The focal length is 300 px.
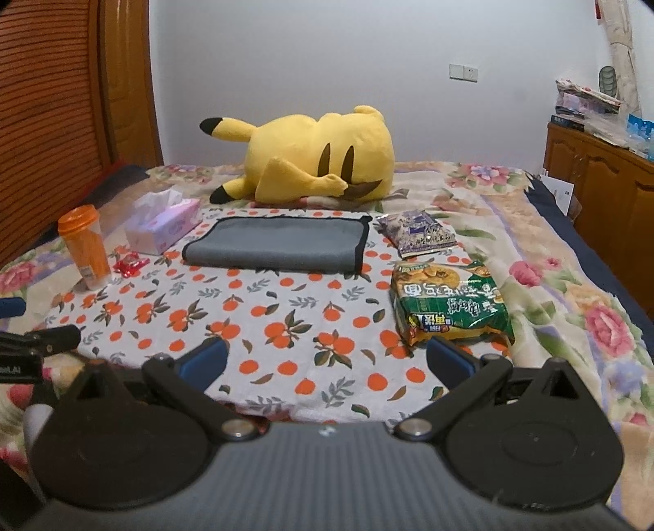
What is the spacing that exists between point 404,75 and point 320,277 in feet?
5.082

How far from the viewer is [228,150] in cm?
183.6

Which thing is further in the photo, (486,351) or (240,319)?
(240,319)

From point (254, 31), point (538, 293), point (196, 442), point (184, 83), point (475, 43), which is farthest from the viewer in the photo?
point (184, 83)

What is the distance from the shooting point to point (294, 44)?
1.408 meters

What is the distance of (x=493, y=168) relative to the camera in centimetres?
94.3

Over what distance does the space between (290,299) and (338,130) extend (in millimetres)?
482

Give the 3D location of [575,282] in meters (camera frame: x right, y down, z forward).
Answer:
(0.478, 0.027, 0.443)

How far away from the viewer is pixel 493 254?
1.746 feet

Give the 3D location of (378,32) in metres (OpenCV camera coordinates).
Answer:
(0.280, -1.334, 1.312)

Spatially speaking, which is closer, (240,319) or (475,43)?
(240,319)

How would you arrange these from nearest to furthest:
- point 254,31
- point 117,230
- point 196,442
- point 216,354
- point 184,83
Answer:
1. point 196,442
2. point 216,354
3. point 117,230
4. point 254,31
5. point 184,83

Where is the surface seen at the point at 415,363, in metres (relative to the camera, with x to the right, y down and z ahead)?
(0.094, 0.103, 0.309)

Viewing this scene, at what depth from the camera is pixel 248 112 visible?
1679mm

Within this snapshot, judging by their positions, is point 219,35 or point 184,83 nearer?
point 219,35

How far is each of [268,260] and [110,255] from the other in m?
0.371

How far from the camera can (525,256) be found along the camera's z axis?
0.530m

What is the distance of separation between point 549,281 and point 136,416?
0.609 metres

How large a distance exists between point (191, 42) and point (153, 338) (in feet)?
6.664

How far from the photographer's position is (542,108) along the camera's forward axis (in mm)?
1325

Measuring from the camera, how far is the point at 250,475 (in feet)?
0.138

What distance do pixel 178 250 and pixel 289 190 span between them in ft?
0.951

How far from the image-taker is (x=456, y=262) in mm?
480
